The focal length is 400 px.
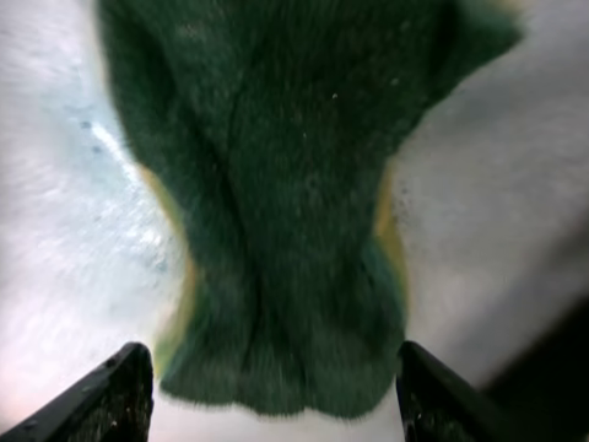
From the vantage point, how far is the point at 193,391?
0.432 feet

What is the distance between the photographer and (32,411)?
0.470 feet

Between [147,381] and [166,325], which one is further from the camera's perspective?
[166,325]

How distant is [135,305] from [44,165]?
0.159ft

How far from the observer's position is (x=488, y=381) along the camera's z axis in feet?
0.49

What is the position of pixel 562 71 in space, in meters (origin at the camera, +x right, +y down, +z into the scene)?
(0.058, -0.033, 0.089)

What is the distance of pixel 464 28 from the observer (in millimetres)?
84

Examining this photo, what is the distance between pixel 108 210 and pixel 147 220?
0.01m

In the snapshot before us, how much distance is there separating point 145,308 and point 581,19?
0.13 m

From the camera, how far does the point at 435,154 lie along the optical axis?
0.10m

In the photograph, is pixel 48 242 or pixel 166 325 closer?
pixel 48 242

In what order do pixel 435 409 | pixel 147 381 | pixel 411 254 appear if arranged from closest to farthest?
pixel 435 409 → pixel 147 381 → pixel 411 254

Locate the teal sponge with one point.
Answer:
(286,184)

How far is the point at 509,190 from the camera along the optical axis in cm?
10.5

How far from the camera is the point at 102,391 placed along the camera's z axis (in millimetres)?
69

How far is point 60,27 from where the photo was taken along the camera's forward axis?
77 millimetres

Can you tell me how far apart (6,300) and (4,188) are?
4.0 centimetres

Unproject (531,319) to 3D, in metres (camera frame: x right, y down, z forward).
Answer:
(0.078, 0.033, 0.134)
